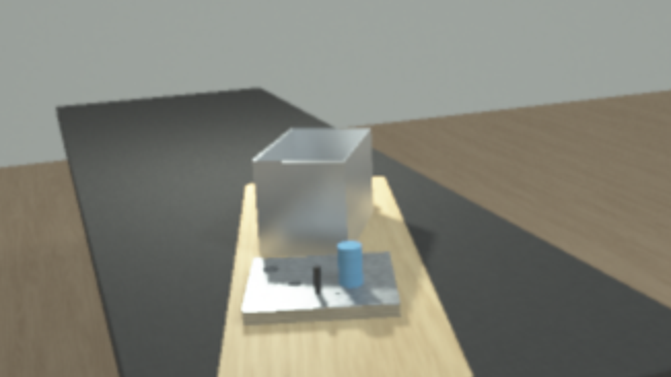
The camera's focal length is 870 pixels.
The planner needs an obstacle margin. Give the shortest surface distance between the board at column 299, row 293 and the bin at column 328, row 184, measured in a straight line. ~3 centimetres.
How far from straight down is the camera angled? ~74 deg.
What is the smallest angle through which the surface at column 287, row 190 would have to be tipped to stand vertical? ~0 deg.
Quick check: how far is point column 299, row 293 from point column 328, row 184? ~16 centimetres.
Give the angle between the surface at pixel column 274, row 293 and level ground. ~0 deg.
